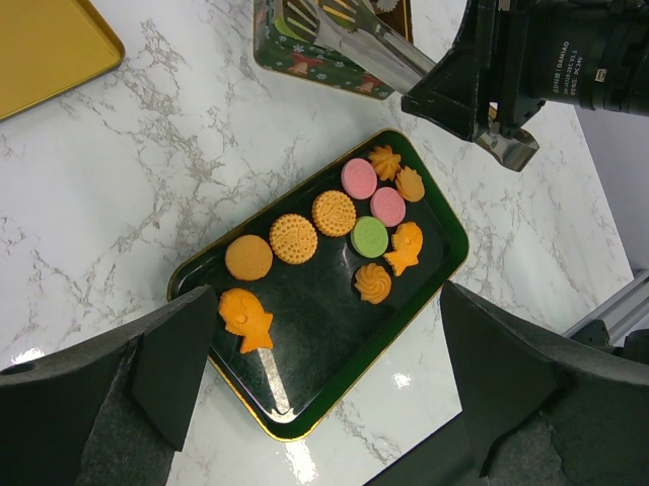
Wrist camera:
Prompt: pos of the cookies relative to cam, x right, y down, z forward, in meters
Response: [0.004, -0.032, 0.402]

